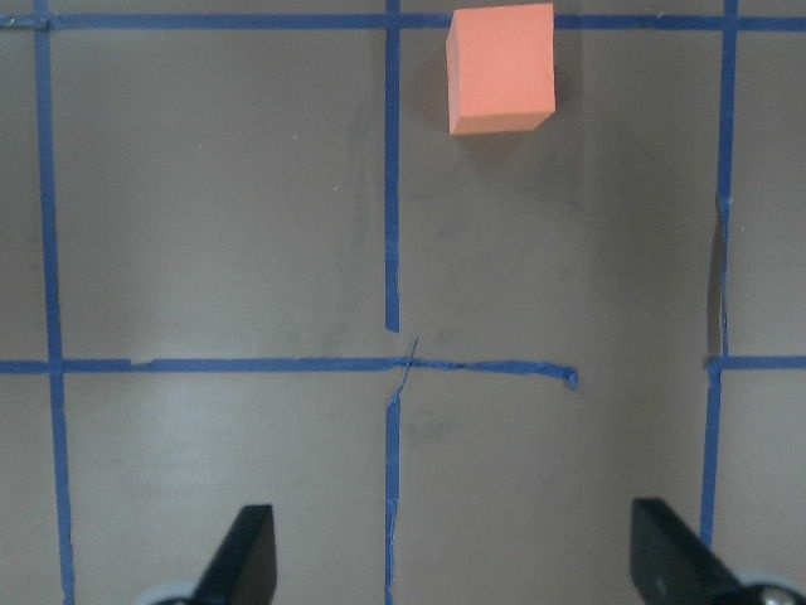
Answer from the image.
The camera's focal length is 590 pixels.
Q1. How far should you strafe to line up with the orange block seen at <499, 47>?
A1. 4.2 cm right.

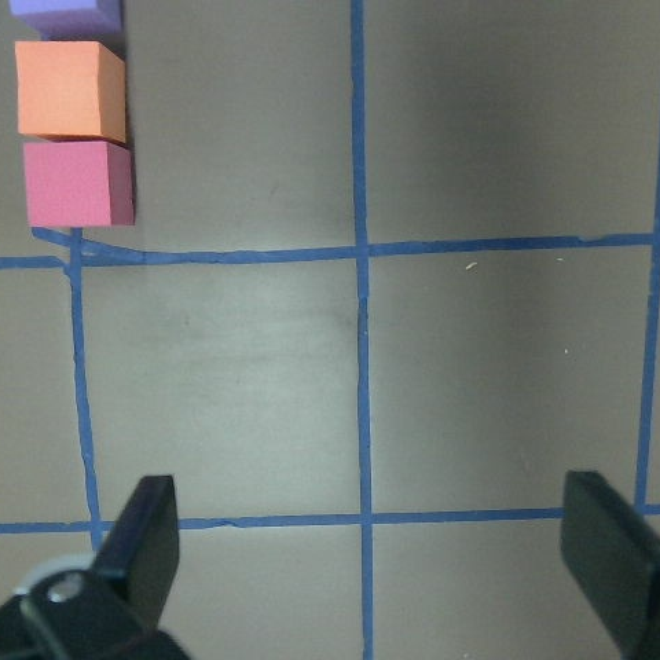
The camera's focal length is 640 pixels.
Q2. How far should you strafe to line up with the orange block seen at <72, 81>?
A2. 19.3 cm left.

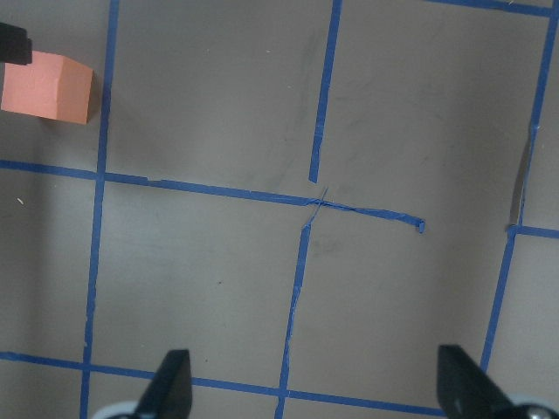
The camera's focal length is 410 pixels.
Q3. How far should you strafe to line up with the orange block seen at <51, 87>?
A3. 24.0 cm left.

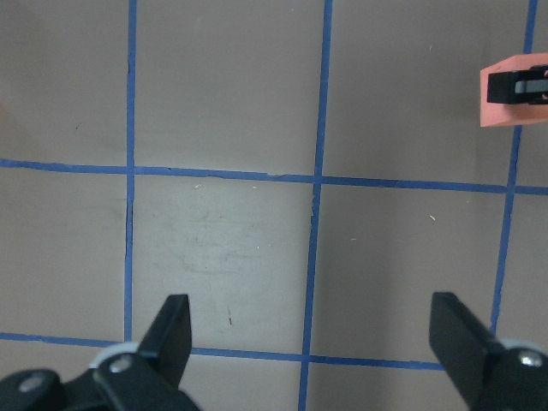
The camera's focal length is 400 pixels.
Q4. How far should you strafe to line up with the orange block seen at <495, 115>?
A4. 19.6 cm right.

